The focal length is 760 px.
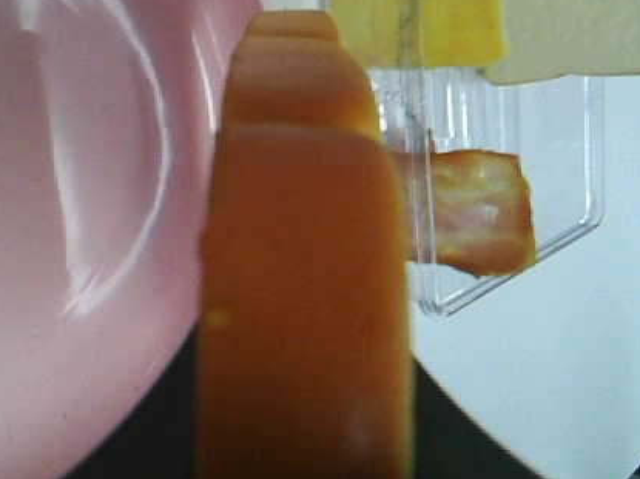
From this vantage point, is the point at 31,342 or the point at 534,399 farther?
the point at 534,399

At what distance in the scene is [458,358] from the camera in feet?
1.326

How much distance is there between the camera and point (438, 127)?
1.162 ft

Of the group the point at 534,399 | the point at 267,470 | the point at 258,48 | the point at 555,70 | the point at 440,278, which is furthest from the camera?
the point at 534,399

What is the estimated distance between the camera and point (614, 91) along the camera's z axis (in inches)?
18.77

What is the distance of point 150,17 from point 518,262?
0.146m

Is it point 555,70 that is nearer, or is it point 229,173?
point 229,173

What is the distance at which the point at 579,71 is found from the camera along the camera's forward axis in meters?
0.335

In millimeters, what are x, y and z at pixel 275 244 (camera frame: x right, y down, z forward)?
(-4, 0, 67)

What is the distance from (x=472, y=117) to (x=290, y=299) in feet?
1.055

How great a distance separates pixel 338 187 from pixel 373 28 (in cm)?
21.5

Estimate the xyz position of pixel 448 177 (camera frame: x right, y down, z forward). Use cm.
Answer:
(4.5, -2.2, 27.2)

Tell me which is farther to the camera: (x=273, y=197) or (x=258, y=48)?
(x=258, y=48)

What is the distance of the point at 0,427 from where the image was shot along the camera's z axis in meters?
0.224

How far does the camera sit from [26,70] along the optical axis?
0.689 feet

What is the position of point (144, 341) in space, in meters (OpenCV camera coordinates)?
(-0.057, 0.033, 0.250)

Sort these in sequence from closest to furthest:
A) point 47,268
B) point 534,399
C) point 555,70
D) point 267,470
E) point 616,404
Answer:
point 267,470 → point 47,268 → point 555,70 → point 534,399 → point 616,404

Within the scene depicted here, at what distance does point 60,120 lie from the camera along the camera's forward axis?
0.723 feet

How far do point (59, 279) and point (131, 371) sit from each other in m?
0.040

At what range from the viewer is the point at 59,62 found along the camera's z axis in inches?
8.50

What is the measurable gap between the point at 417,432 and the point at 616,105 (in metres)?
0.447

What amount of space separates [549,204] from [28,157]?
0.261m

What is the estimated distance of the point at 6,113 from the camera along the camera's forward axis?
209 mm
